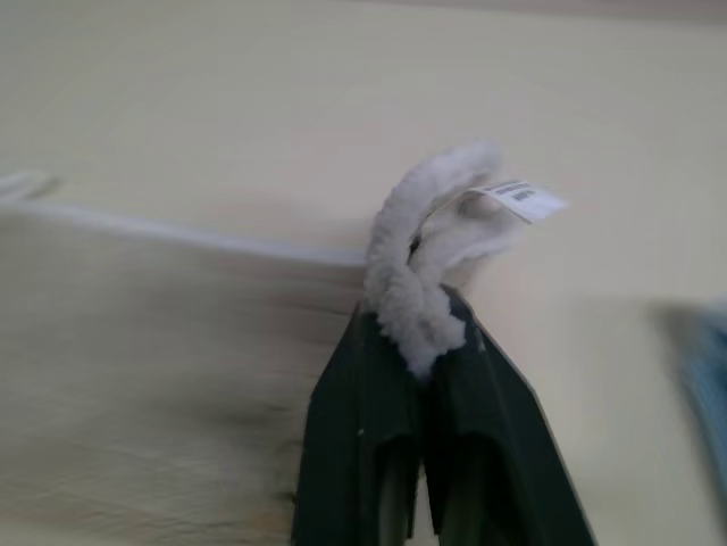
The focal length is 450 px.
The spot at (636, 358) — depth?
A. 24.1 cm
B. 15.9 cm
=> B.
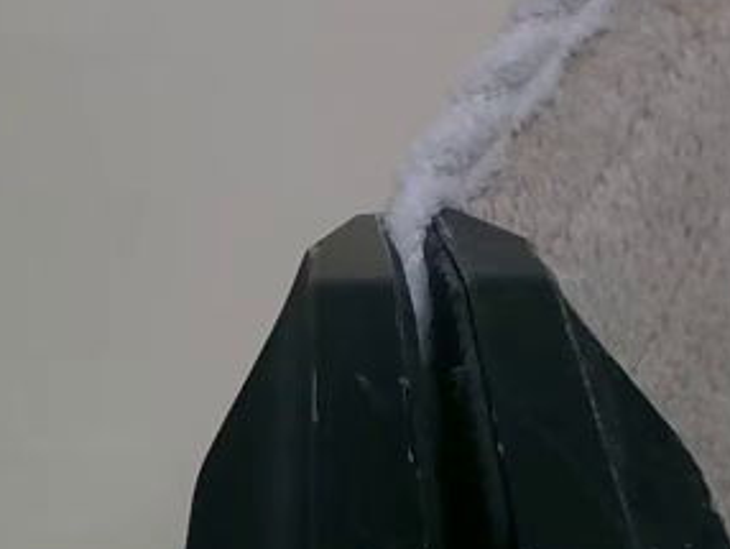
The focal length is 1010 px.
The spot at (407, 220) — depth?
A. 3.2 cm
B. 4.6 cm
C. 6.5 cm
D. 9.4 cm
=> D.
